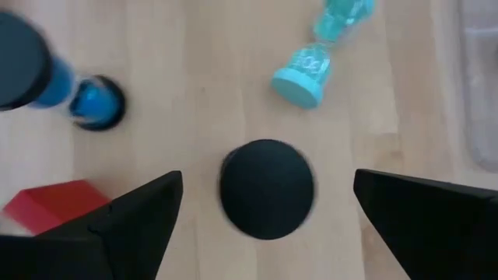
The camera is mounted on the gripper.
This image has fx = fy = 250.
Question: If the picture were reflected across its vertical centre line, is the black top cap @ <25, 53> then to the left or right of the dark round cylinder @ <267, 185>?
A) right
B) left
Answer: A) right

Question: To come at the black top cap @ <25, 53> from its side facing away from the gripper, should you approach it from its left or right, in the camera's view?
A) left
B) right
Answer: A) left

